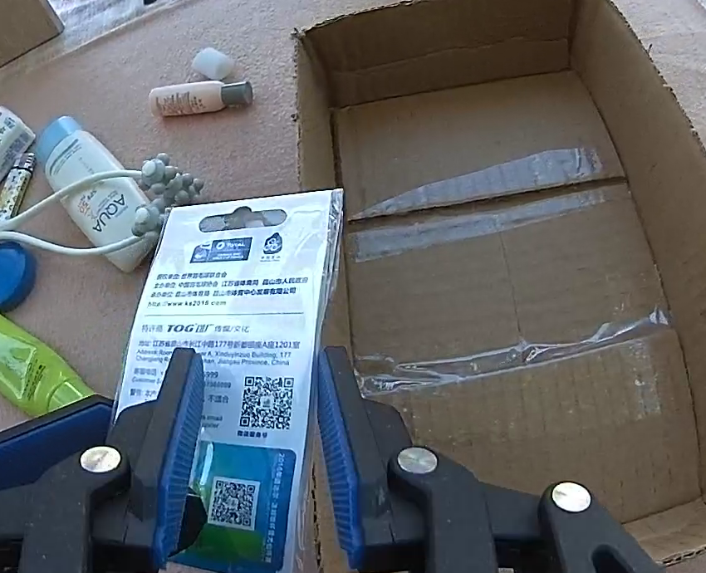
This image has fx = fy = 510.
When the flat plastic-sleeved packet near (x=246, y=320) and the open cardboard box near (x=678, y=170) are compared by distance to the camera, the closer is the flat plastic-sleeved packet.
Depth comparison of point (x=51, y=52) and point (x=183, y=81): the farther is point (x=51, y=52).
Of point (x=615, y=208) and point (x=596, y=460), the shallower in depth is point (x=596, y=460).
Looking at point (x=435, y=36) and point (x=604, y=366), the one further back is point (x=435, y=36).
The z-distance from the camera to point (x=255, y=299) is 0.134 meters.
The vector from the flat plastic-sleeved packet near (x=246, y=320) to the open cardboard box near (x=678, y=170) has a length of 0.196 meters.
